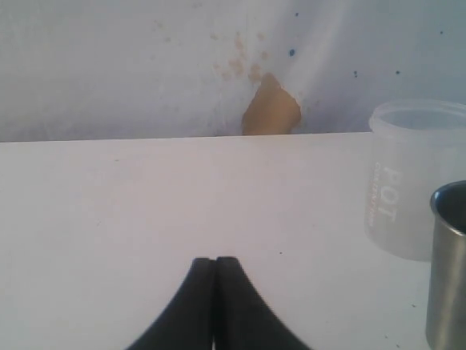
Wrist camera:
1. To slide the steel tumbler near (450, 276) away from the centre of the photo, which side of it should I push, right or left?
left
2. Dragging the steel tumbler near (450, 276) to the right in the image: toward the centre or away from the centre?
away from the centre
